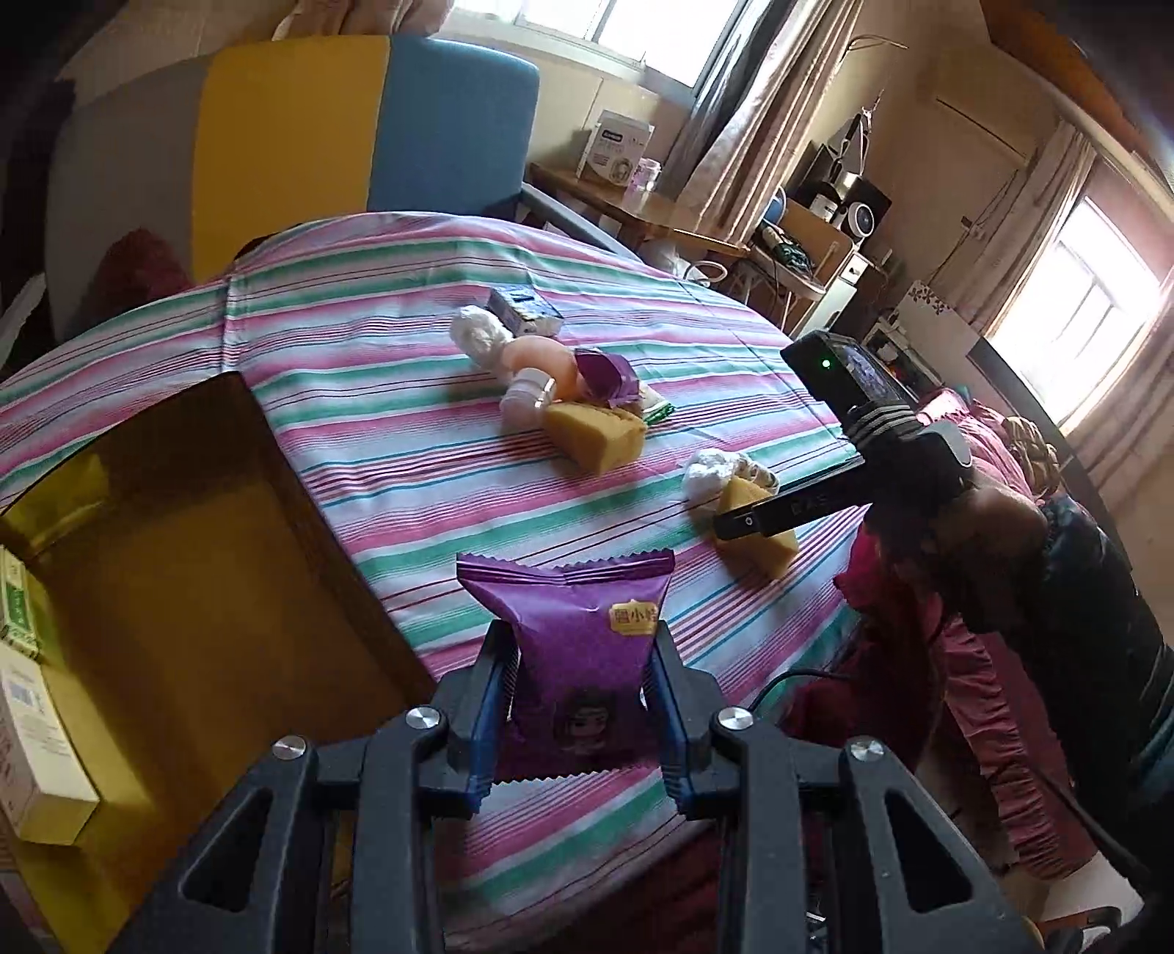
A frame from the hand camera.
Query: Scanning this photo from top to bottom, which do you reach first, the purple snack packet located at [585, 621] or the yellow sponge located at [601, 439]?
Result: The yellow sponge.
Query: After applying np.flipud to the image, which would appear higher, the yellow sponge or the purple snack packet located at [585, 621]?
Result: The purple snack packet.
